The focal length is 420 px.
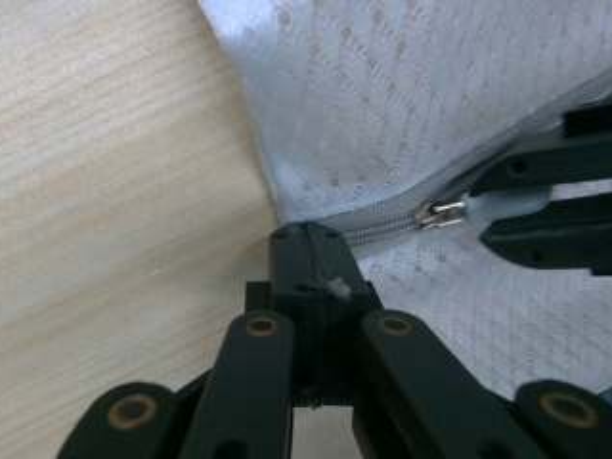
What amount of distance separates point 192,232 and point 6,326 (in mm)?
55

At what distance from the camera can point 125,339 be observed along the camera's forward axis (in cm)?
11.1

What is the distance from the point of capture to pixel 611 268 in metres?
0.105

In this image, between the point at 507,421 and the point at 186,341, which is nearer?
the point at 507,421

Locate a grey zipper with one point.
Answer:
(381, 224)

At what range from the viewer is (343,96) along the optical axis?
11.1cm

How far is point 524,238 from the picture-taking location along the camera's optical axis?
4.48 inches

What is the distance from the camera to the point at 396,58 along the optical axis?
11.2 cm

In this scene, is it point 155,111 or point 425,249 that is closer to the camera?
point 155,111

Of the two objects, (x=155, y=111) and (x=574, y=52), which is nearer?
(x=155, y=111)

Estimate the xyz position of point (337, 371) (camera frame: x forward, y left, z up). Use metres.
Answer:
(0.077, -0.006, -0.026)

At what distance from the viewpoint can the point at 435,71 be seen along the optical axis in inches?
4.57

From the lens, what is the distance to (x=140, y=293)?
10.9cm

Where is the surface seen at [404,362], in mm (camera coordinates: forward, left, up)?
(62, -14, -19)

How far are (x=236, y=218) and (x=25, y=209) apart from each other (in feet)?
0.173

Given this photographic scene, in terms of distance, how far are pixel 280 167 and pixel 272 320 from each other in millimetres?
52

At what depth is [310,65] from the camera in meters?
0.106
